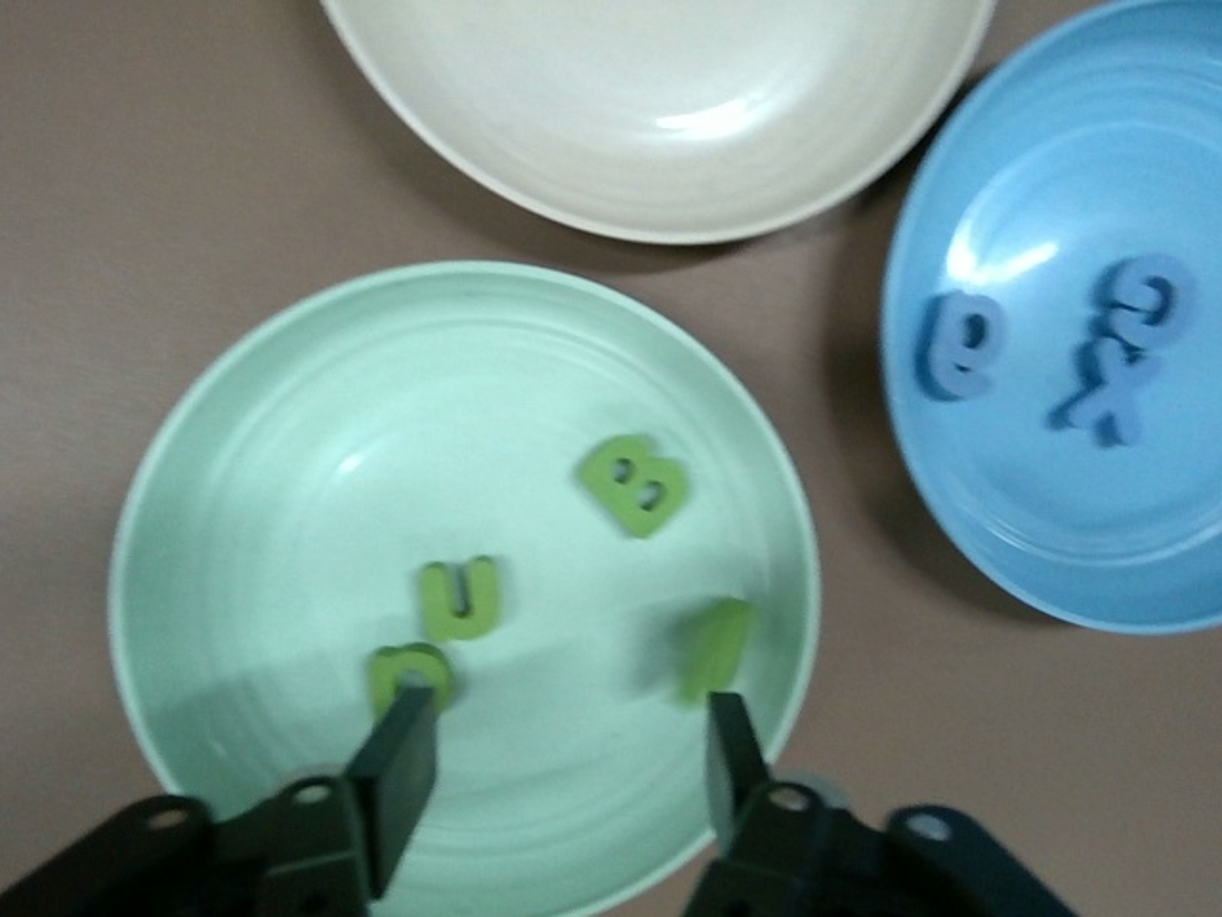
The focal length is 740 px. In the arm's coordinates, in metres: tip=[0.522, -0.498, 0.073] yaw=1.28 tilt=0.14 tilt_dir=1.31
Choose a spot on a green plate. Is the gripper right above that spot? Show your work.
Green plate: pixel (172, 497)
Going straight down, the gripper lands at: (552, 642)
Error right in the image ≈ -0.104 m
Error up in the image ≈ 0.051 m
Image right, in the arm's axes = (cos(yaw), sin(yaw)) = (cos(1.28), sin(1.28)) = (0.287, 0.958)
Image up, in the arm's axes = (-sin(yaw), cos(yaw)) = (-0.958, 0.287)
Move = error right * image right + error up * image up = -0.104 * (0.287, 0.958) + 0.051 * (-0.958, 0.287) = (-0.079, -0.085) m
Goal = tip + move = (0.522, -0.498) + (-0.079, -0.085) = (0.443, -0.583) m
Distance to move = sqrt((-0.079)^2 + (-0.085)^2) = 0.116 m
Lined up (within 0.02 m)? 0.116 >= 0.02, so no
